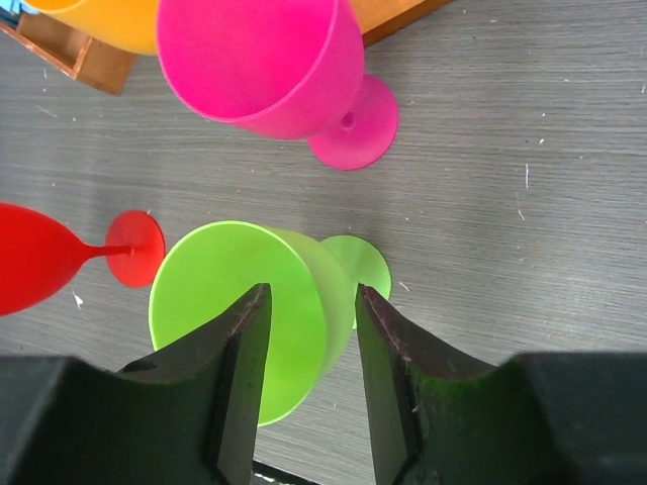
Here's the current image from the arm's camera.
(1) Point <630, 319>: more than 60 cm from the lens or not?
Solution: no
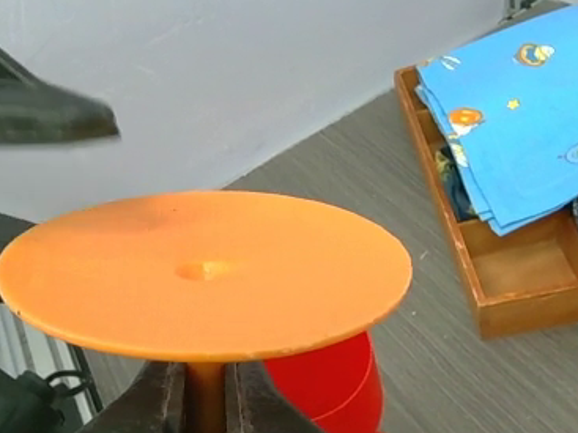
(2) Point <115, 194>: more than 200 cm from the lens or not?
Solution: no
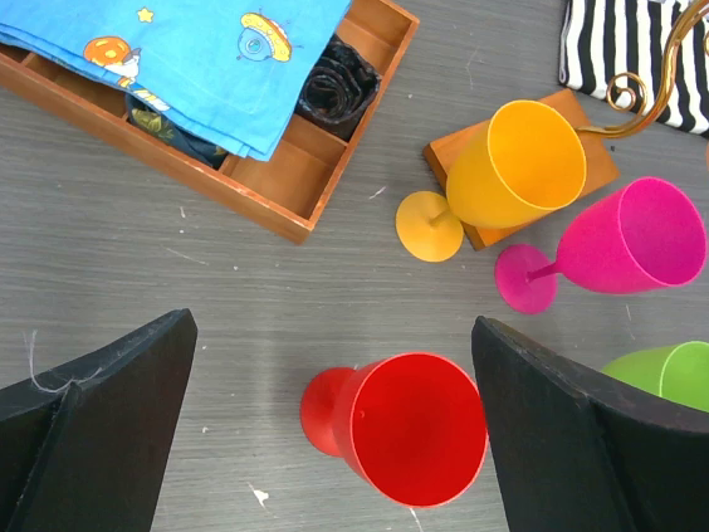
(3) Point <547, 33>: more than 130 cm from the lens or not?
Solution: no
